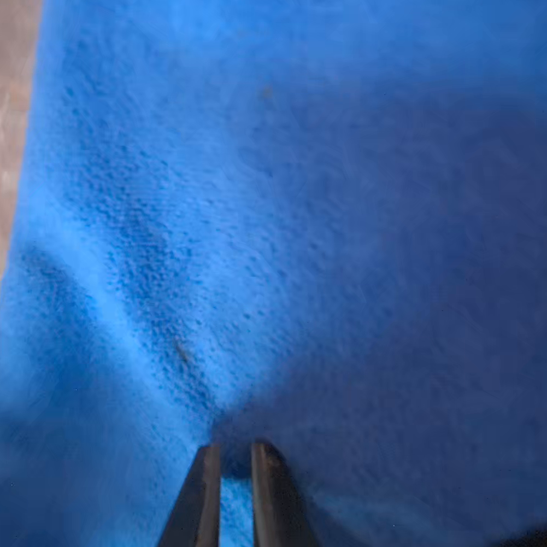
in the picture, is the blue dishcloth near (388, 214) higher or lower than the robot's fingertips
higher
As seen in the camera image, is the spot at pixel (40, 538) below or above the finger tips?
below
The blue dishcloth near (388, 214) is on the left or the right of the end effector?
right
